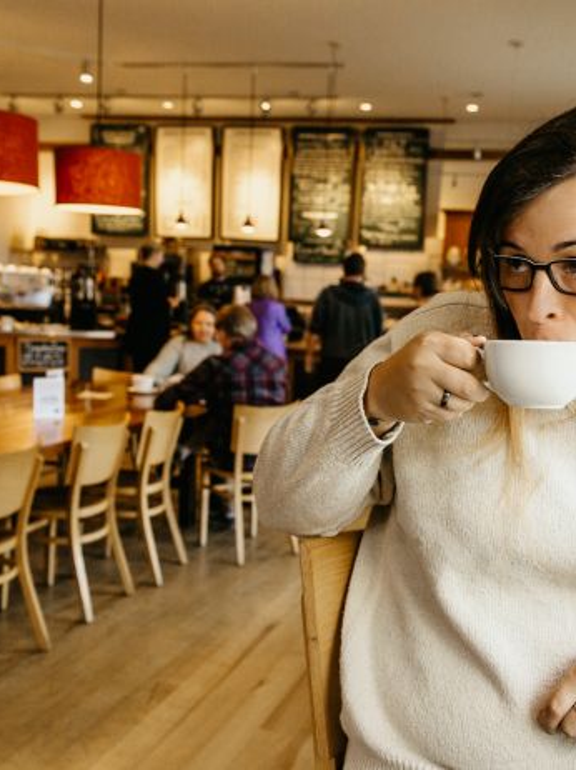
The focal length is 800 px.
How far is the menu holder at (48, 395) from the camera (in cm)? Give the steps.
Endpoints: (49, 370), (49, 420)
Actual span ≈ 23.5 cm
Apparent span = 420 − 370 = 50 px
Distance = focal length × actual span / apparent span = 800 × 23.5 / 50 = 376.0 cm
